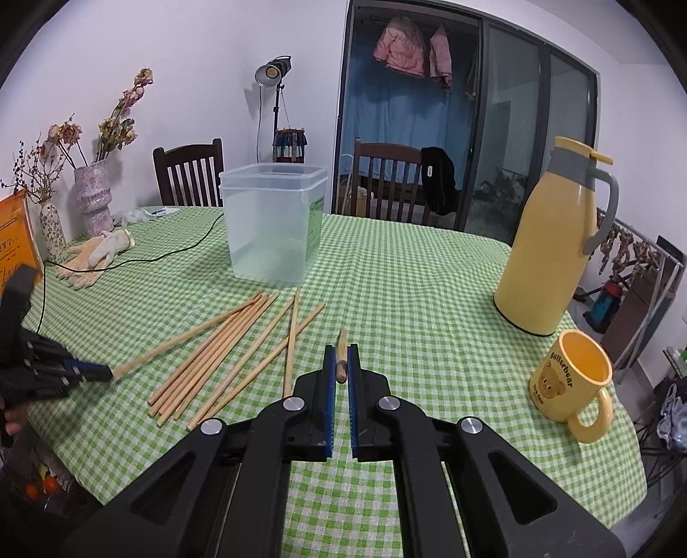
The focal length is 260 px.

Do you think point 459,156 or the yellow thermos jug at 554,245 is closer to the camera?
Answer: yellow thermos jug at 554,245
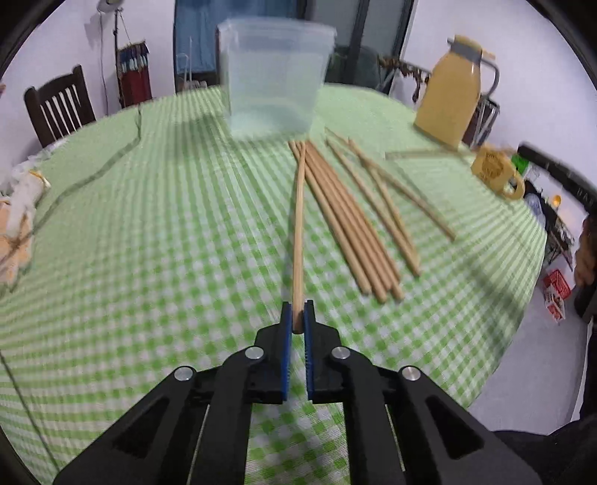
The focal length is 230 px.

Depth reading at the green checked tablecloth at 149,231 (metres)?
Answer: 0.177
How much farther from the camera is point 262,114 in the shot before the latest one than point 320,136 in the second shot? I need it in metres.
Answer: 1.239
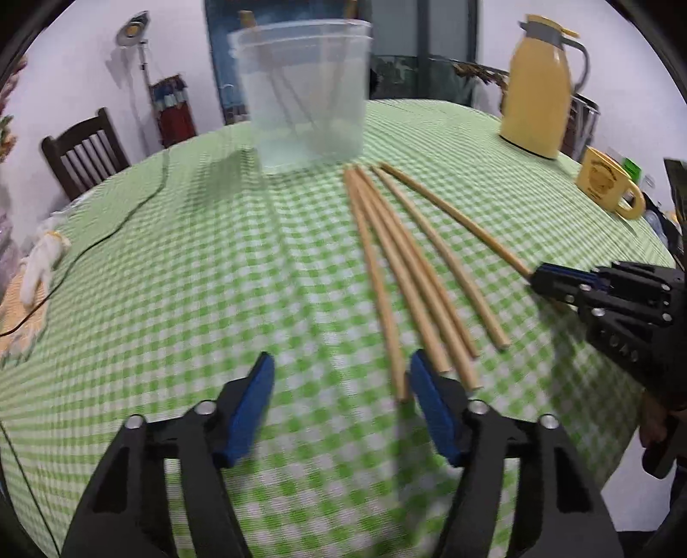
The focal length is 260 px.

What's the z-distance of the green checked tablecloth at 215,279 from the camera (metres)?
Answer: 0.174
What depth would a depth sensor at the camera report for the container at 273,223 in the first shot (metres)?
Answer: 0.364
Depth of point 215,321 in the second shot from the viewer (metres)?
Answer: 0.140
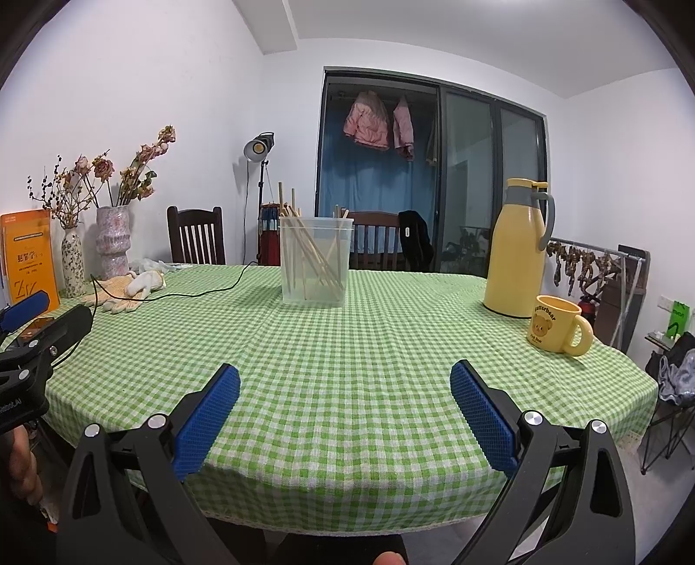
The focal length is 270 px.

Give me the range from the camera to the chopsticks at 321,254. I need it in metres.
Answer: 0.510
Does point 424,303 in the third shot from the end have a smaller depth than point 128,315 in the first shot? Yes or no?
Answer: Yes.
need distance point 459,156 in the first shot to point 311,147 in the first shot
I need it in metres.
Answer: 1.926
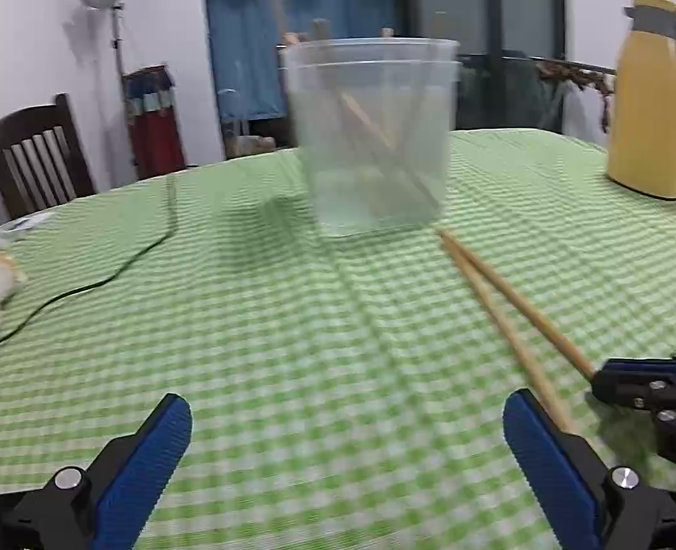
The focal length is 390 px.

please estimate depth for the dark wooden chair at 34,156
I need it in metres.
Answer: 0.670
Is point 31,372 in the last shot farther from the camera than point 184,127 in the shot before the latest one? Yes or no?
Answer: No.
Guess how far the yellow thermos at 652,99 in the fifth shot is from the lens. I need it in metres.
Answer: 0.375
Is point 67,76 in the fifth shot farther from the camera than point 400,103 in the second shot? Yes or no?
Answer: Yes.
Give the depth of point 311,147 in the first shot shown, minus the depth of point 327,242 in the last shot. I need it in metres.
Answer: 1.446
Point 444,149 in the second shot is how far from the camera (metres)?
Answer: 0.415
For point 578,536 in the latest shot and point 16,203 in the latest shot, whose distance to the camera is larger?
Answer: point 16,203 in the latest shot
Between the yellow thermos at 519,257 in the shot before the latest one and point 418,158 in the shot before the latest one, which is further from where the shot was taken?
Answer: point 418,158 in the shot before the latest one
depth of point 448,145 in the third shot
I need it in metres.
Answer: 0.334
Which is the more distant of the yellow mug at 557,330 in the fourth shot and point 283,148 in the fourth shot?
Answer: point 283,148 in the fourth shot
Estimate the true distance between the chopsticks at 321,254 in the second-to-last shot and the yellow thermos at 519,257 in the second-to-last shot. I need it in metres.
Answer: 0.420
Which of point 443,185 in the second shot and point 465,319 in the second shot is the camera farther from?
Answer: point 443,185 in the second shot
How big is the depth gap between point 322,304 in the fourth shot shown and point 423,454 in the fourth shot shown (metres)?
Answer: 0.356
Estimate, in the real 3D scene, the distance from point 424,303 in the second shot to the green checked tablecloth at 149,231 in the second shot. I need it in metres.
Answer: 0.247
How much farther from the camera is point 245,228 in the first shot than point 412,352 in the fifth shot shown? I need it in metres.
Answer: 0.156
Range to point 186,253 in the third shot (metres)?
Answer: 0.196
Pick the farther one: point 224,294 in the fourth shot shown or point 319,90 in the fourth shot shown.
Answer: point 319,90 in the fourth shot shown
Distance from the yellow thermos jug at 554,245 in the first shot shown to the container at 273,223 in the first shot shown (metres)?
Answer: 0.412
